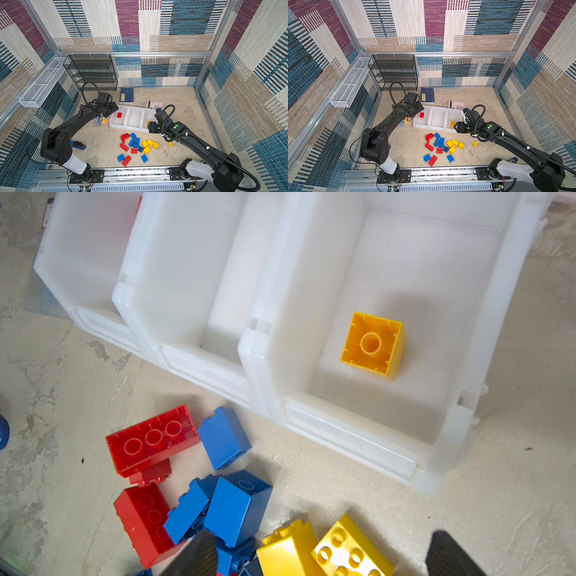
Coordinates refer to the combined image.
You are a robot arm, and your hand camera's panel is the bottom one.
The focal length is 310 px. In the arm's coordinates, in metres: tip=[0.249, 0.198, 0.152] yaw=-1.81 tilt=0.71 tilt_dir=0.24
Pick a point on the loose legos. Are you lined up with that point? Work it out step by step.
Loose legos: pixel (237, 510)
Going straight down, the gripper lands at: (390, 480)
Gap right in the image ≈ -0.109 m
Gap up in the image ≈ -0.022 m
Image right, in the arm's axes = (cos(yaw), sin(yaw)) = (cos(-1.81), sin(-1.81)) = (-0.237, -0.972)
Image up, in the arm's axes = (-sin(yaw), cos(yaw)) = (0.972, -0.237)
Move = gap right × image right + gap up × image up = -0.109 × (-0.237, -0.972) + (-0.022) × (0.972, -0.237) = (0.004, 0.111) m
Target = tip + move = (0.249, 0.198) + (0.004, 0.111) = (0.253, 0.309) m
Distance to move = √(0.004² + 0.111²) = 0.111 m
Lined up (within 0.02 m)? 0.111 ≥ 0.02, so no
